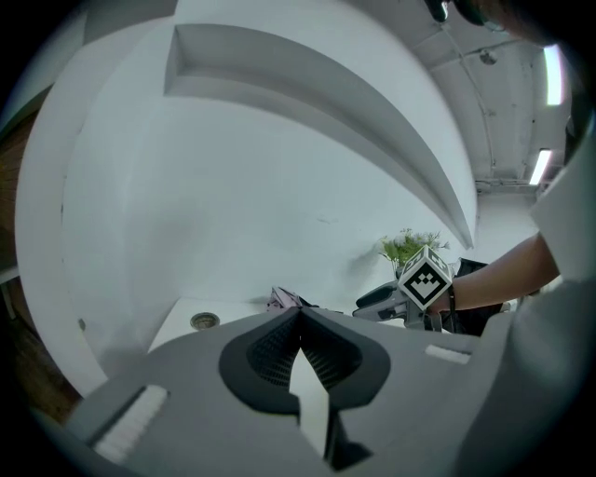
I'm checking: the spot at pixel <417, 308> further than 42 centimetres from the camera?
nope

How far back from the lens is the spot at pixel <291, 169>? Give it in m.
0.371 metres

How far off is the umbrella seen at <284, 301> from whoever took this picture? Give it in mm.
314 millimetres

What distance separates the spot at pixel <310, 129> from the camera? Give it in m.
0.371 metres

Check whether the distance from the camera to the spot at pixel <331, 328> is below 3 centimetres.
nope

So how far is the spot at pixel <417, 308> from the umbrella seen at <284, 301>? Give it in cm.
27.2 centimetres

